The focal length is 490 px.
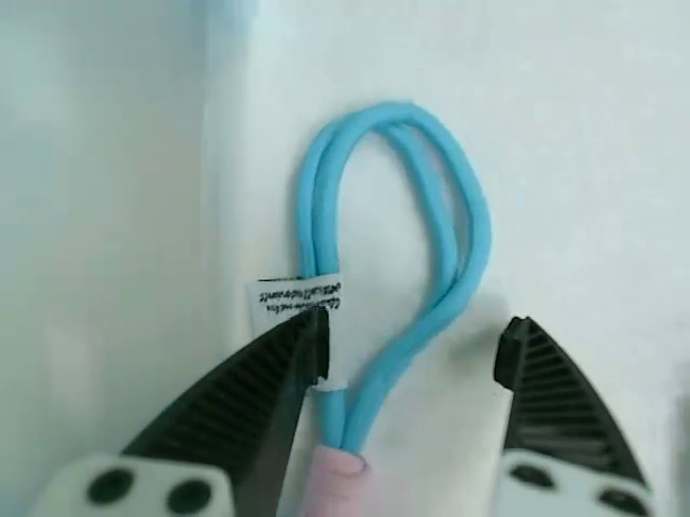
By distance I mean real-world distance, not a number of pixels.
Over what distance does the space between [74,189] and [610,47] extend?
0.598ft

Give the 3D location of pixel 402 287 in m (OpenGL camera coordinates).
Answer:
(0.020, -0.011, -0.156)

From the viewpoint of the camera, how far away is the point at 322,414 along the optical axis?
156 mm

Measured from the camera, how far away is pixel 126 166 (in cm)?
17.3

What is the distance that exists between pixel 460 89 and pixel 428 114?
15mm

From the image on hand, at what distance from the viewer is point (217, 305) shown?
0.534ft

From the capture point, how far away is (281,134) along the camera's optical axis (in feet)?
0.534

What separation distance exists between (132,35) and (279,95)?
2.39 inches

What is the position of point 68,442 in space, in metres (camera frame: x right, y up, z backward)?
(-0.095, -0.067, -0.171)

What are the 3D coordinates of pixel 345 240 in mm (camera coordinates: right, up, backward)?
(2, 4, -160)

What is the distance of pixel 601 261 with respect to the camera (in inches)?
5.67

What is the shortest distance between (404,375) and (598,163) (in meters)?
0.088

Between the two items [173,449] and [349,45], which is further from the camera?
[349,45]

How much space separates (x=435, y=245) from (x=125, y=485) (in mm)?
111

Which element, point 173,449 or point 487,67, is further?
point 487,67

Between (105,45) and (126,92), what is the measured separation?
0.019 meters

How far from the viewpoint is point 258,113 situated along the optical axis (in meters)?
0.163

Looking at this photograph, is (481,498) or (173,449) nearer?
(173,449)

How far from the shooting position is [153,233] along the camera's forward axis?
0.555 ft

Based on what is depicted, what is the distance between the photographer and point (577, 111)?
148mm

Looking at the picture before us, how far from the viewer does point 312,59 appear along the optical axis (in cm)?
16.2
